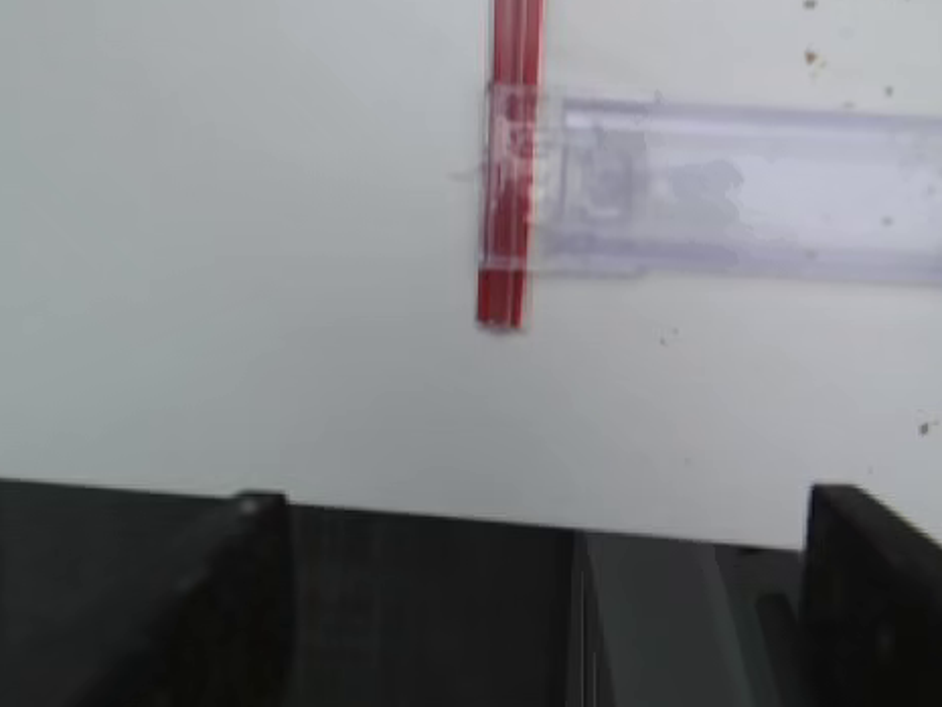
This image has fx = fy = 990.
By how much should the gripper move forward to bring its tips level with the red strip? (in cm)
11.0
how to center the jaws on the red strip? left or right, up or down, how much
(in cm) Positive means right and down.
[-0.6, -1.0]
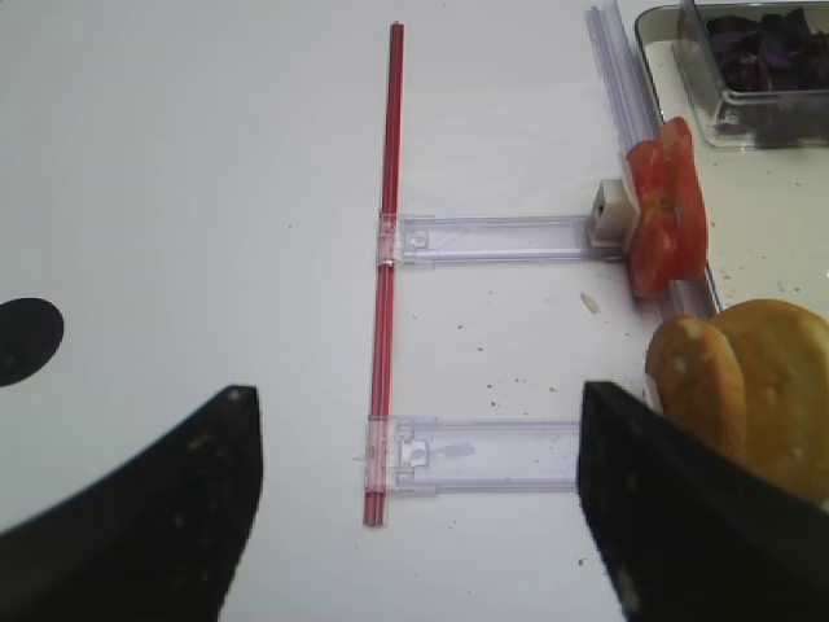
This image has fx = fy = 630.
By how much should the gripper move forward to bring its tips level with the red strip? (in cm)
24.8
